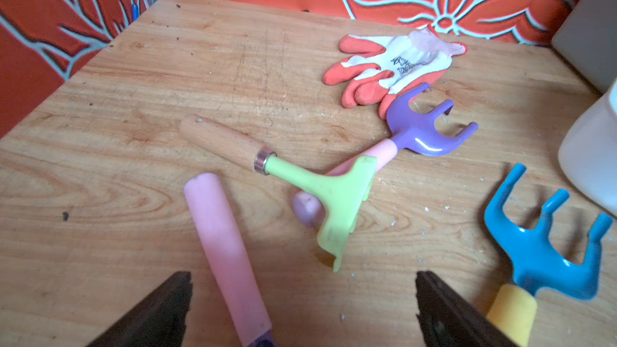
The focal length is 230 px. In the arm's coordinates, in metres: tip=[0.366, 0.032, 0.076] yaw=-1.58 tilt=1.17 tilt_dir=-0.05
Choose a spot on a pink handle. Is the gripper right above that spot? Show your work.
Pink handle: pixel (211, 211)
Spot straight below the gripper: (292, 306)
Gap right in the picture ≈ -0.054 m
Gap up in the picture ≈ 0.046 m
Picture right, in the arm's axes = (cos(yaw), sin(yaw)) = (cos(-1.58), sin(-1.58)) = (-0.009, -1.000)
Picture up, in the arm's axes = (-sin(yaw), cos(yaw)) = (1.000, -0.009)
Move = gap right × picture right + gap up × picture up = -0.054 × (-0.009, -1.000) + 0.046 × (1.000, -0.009) = (0.046, 0.054) m
Target = tip + move = (0.366, 0.032) + (0.046, 0.054) = (0.412, 0.086) m
Distance to move = √(0.046² + 0.054²) = 0.071 m
Lined up (within 0.02 m)? 0.071 ≥ 0.02, so no
